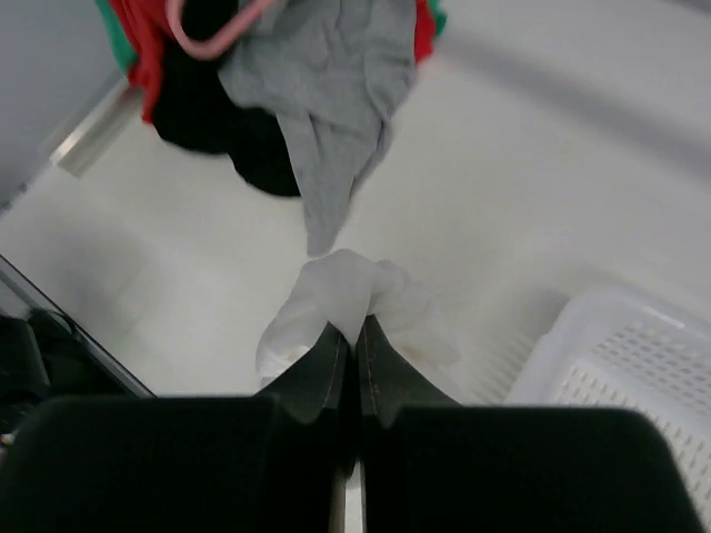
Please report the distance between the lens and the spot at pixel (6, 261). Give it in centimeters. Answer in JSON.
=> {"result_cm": 52.0}
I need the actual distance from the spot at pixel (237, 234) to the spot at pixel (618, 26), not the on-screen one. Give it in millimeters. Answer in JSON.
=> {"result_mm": 513}
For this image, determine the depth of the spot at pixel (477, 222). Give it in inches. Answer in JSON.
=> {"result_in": 18.1}
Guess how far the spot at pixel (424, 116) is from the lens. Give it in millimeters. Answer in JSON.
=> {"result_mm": 505}
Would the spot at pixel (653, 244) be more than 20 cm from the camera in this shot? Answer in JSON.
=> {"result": true}
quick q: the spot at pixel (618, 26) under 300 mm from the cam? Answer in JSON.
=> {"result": false}
